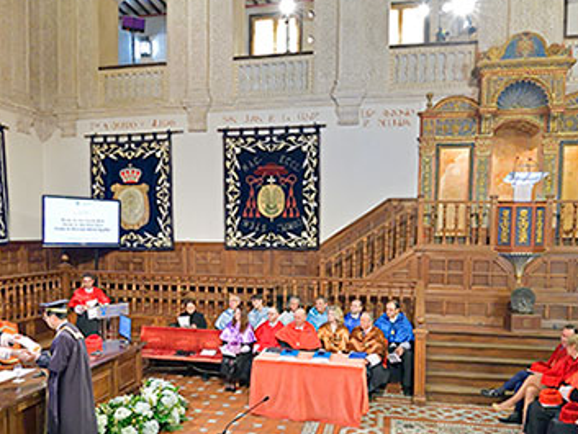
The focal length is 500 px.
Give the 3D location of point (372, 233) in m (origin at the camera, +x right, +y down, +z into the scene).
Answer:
(1.53, 0.33, 9.20)

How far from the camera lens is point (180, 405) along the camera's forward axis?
594cm

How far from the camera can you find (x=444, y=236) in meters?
8.97

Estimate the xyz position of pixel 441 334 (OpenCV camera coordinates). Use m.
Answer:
(2.37, 1.85, 7.70)

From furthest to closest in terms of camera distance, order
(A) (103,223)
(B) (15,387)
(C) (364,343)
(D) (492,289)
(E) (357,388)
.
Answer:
(A) (103,223) > (D) (492,289) > (C) (364,343) > (E) (357,388) > (B) (15,387)

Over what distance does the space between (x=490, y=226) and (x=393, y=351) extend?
9.80ft

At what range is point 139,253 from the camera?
432 inches

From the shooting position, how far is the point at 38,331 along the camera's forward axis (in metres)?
9.49

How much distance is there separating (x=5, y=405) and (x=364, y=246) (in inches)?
249

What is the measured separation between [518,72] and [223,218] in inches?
247

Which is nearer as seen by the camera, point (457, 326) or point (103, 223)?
point (457, 326)

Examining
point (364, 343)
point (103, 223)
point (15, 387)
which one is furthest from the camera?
point (103, 223)

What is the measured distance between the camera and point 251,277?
358 inches

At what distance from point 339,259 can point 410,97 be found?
3.48 m

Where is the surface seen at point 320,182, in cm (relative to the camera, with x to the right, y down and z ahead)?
(63, -67, 1035)

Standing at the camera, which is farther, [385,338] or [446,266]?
[446,266]

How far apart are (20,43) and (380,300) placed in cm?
893

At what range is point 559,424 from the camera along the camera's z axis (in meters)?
4.74

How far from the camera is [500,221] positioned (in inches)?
335

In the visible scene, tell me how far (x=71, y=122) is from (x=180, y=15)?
133 inches

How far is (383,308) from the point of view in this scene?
823 centimetres

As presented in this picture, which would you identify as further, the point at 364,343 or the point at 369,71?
the point at 369,71

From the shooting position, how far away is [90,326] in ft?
23.2
